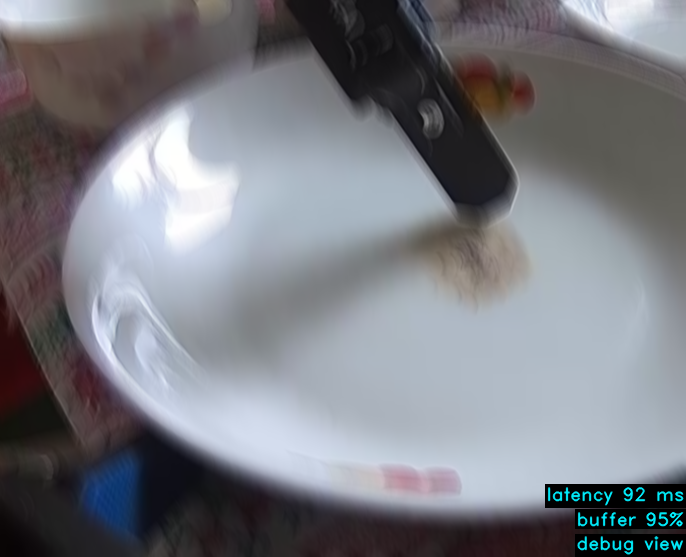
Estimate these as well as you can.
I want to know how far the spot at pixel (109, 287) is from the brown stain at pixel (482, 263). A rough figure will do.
Approx. 84 millimetres
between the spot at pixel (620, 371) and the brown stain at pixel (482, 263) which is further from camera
The brown stain at pixel (482, 263)
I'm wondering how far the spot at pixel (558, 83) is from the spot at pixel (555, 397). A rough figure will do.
Approx. 109 millimetres
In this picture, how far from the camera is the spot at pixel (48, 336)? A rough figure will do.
Approx. 197 millimetres
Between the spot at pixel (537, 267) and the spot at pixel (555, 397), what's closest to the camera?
The spot at pixel (555, 397)
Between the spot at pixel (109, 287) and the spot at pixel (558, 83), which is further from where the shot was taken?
The spot at pixel (558, 83)
